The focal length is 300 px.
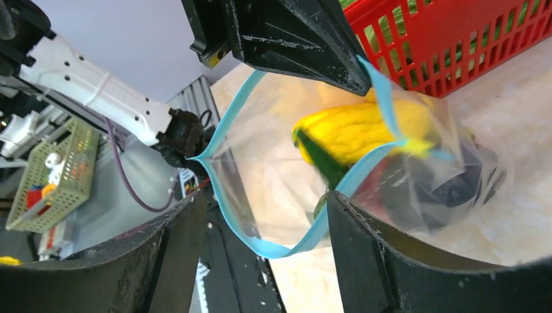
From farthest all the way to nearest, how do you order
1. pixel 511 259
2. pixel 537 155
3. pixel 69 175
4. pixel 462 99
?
pixel 69 175, pixel 462 99, pixel 537 155, pixel 511 259

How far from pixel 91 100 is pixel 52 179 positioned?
567 millimetres

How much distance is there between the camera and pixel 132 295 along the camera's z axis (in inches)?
2.77

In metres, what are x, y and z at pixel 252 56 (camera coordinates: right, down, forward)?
(-0.014, -0.062, 0.184)

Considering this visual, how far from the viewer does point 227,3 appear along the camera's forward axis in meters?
0.156

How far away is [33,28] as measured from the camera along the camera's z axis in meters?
0.371

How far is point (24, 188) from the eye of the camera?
0.828 m

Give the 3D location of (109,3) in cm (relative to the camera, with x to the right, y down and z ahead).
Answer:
(-35.1, -32.4, 62.3)

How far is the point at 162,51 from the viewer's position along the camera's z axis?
730 mm

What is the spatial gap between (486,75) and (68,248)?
0.927 meters

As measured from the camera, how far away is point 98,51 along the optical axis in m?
0.684

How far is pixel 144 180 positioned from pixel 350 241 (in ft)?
2.274

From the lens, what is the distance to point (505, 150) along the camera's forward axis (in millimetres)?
370

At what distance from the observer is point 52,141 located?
911 mm

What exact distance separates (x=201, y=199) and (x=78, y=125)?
910 mm

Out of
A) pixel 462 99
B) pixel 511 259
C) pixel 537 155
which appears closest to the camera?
pixel 511 259

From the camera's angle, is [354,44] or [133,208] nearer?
[354,44]

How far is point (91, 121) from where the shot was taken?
75.7cm

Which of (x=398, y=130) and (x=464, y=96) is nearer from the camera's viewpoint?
(x=398, y=130)

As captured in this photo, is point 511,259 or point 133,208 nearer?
point 511,259

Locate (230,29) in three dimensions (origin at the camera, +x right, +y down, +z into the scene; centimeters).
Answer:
(-2.6, -7.3, 17.2)

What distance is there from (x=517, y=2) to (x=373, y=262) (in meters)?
0.394

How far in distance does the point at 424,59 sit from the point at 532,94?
0.540 feet
